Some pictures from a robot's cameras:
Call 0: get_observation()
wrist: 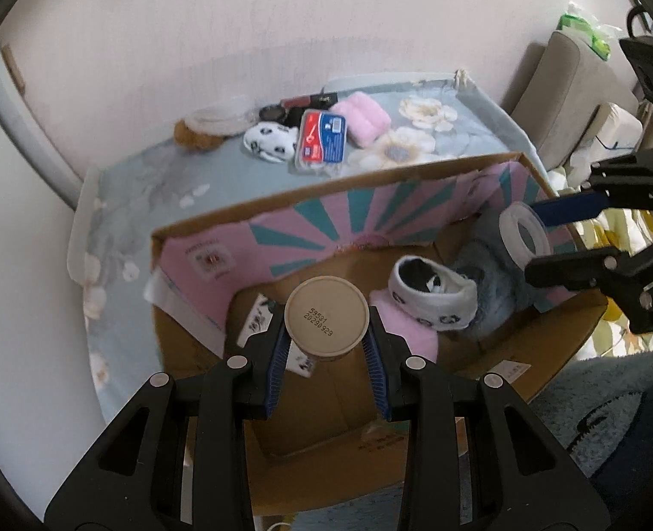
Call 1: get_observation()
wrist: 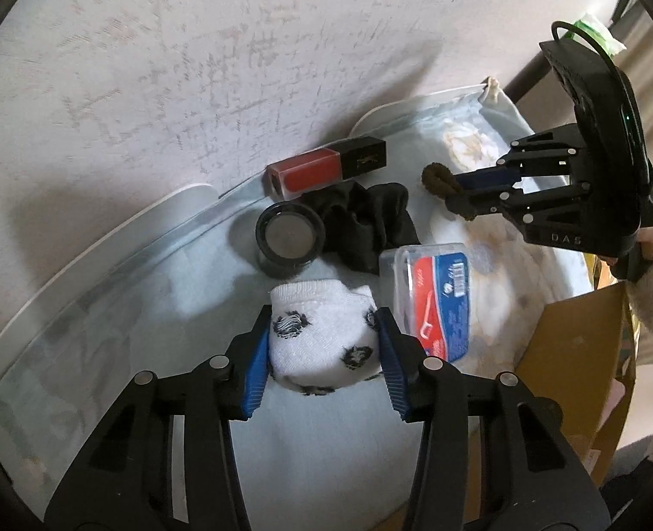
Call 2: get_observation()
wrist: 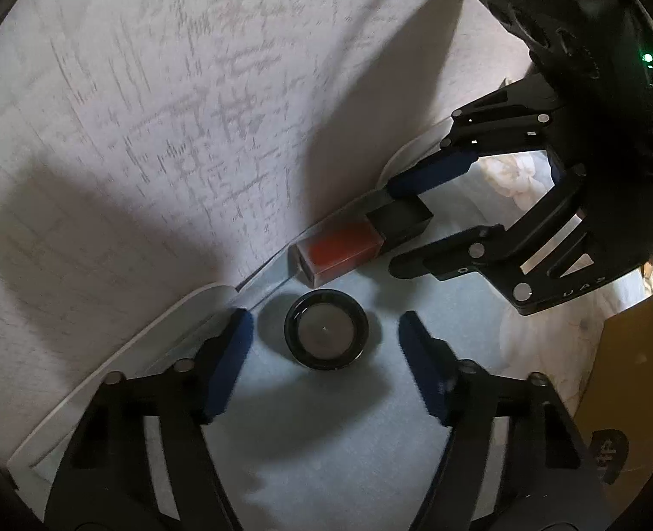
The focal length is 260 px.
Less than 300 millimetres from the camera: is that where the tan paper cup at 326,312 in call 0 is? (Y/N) Y
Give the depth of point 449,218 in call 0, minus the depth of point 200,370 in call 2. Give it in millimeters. 163 millimetres
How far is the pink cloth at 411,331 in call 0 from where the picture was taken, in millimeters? approx. 192 millimetres
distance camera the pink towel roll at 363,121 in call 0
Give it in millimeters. approx. 299 millimetres
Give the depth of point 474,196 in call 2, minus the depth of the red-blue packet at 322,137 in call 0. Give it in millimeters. -97 millimetres
